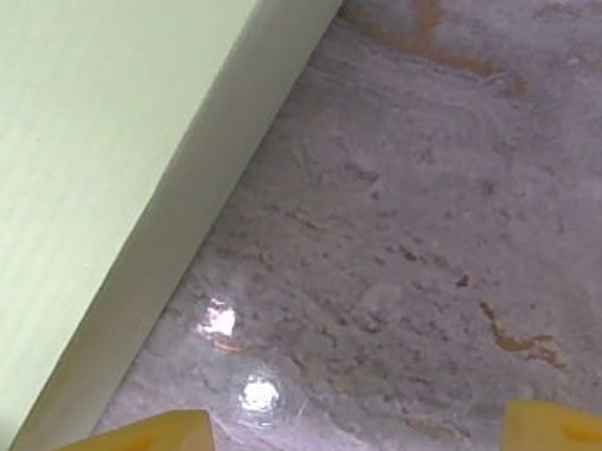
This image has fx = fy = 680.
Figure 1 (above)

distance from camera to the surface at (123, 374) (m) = 0.123
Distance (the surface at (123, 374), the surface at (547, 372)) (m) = 0.072
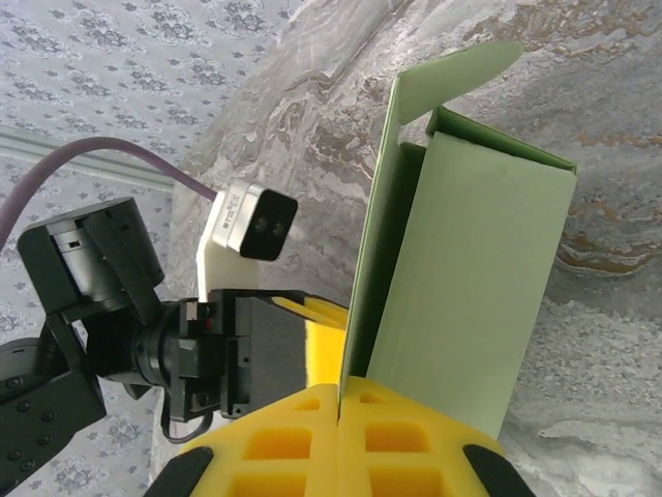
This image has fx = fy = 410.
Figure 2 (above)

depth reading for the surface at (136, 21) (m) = 0.468
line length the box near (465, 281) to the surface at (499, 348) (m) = 0.020
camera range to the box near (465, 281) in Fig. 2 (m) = 0.101
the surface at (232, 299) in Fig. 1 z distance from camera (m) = 0.115
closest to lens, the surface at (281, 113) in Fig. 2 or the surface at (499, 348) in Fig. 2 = surface at (499, 348) in Fig. 2
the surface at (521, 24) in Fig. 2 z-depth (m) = 0.208
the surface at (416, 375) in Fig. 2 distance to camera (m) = 0.104
